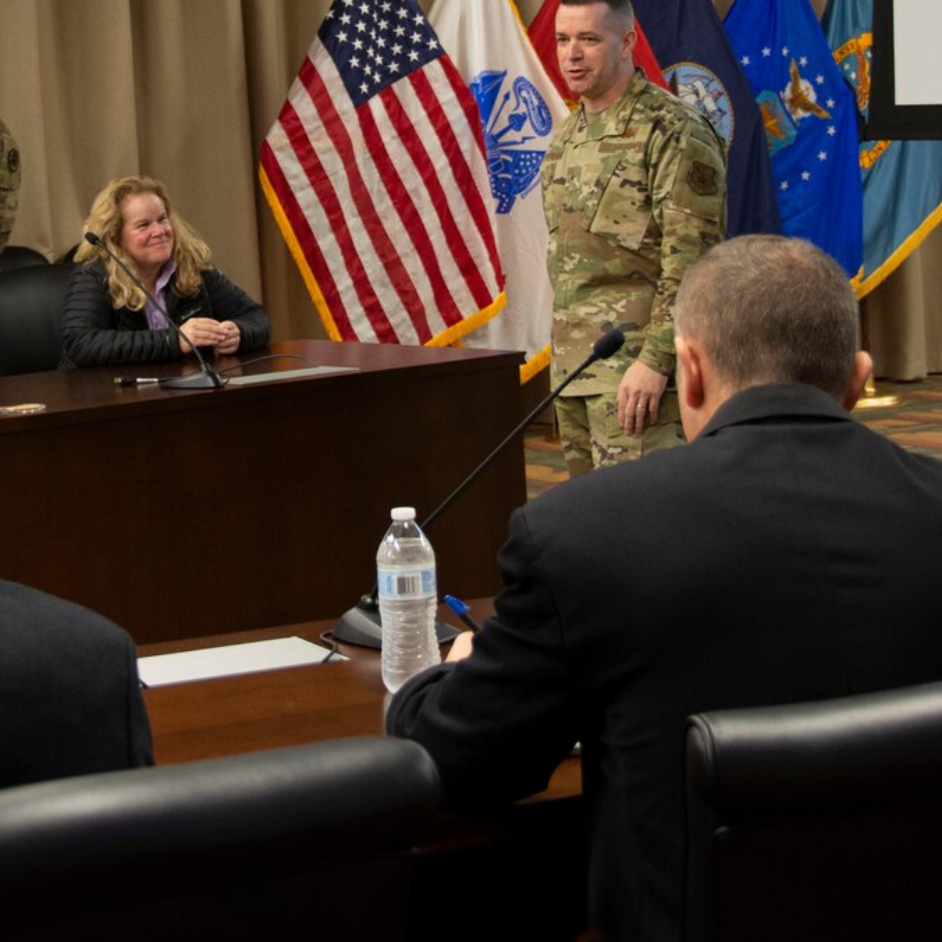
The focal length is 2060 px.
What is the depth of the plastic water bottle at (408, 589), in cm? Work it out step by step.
Edges: (396, 507), (406, 682)
True size: about 20.0 cm
Size in pixels = sqrt((406 - 396)^2 + (682 - 507)^2) = 175 px
Depth = focal length * true size / size in pixels = 2060 * 20.0 / 175 = 235.4 cm
